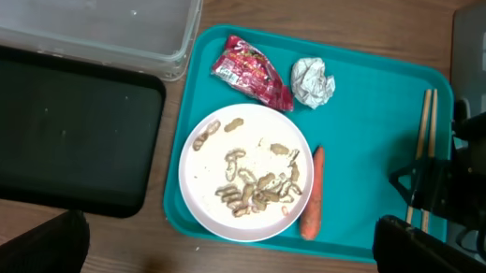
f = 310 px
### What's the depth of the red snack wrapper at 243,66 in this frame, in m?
0.436 meters or so.

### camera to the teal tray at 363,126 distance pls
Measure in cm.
It's 46.4 centimeters away.

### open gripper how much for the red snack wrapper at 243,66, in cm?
Just about 5.7 centimeters.

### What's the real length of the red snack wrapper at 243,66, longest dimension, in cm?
It's 11.7 centimeters long.

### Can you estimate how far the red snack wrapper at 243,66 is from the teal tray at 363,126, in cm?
Roughly 20.7 centimeters in a straight line.

